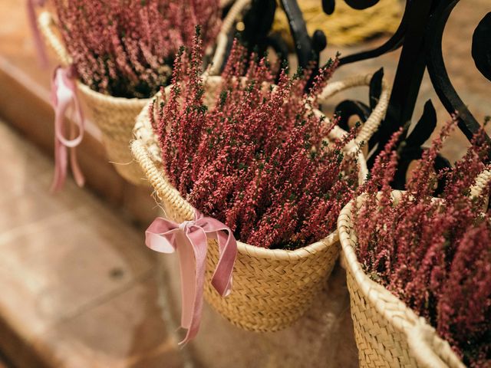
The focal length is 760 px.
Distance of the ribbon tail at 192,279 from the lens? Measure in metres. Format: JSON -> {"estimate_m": 0.681}
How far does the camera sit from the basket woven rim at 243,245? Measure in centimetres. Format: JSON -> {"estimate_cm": 63.9}
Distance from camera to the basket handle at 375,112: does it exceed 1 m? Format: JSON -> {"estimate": false}
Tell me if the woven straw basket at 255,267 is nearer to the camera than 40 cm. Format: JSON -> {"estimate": false}
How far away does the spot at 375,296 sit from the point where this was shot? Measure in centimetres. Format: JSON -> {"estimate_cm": 57.8}
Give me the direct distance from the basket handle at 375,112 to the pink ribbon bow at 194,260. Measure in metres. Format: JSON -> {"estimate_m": 0.227}
